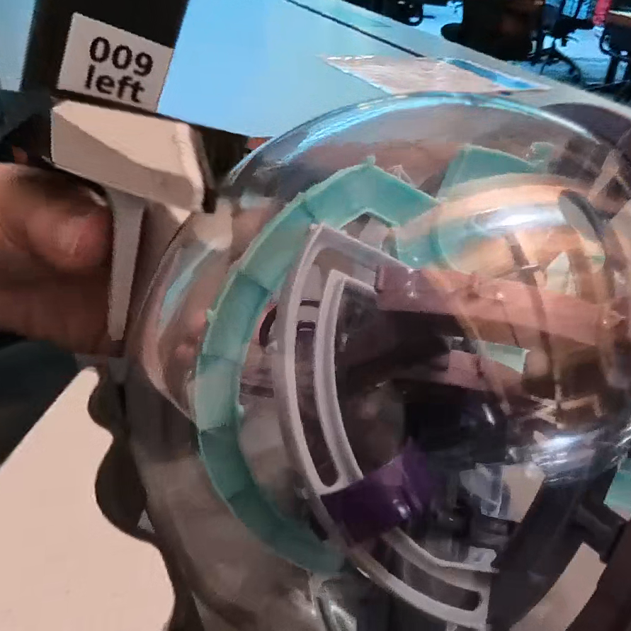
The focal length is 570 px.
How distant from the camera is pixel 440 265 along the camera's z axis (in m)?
0.108

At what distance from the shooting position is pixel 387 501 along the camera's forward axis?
98 mm

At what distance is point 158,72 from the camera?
0.865ft

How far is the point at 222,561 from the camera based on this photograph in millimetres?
113

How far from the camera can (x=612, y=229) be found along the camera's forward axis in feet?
0.342

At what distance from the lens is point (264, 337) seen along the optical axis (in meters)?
0.115

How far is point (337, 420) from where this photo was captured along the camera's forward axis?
103mm

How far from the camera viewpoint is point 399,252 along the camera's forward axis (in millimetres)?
112

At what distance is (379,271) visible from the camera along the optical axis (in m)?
0.111
